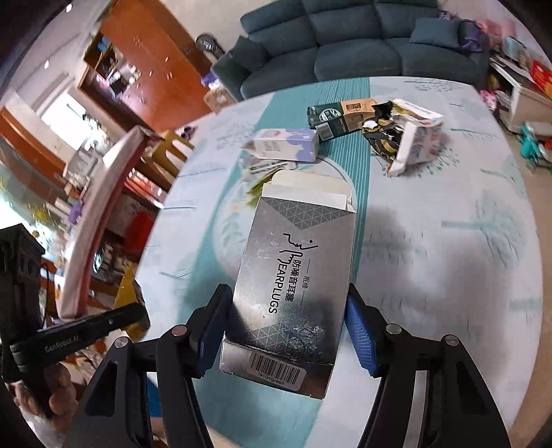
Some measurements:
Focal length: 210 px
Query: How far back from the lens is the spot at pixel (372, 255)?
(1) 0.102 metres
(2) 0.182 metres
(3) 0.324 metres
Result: 2
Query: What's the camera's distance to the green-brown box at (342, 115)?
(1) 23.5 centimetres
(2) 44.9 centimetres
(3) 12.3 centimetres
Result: 1
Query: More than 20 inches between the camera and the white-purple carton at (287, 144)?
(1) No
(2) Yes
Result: 1
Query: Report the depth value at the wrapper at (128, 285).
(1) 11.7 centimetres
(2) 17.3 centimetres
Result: 2
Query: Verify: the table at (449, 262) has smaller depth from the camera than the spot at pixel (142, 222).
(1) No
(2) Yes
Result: 2
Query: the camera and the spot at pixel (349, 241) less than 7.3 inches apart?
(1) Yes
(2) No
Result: 1
